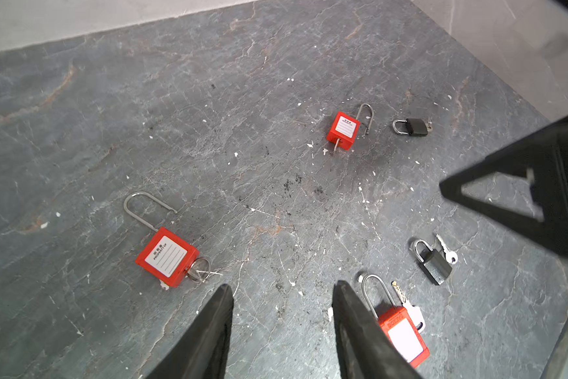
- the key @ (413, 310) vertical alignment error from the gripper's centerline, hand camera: 165 mm down
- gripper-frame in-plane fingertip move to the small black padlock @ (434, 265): 193 mm to the right, 133 mm down
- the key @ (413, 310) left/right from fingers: 156 mm to the right
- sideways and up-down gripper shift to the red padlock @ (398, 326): 123 mm to the right, 152 mm down
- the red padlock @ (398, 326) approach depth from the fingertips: 76 mm
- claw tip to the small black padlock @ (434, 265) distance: 270 mm
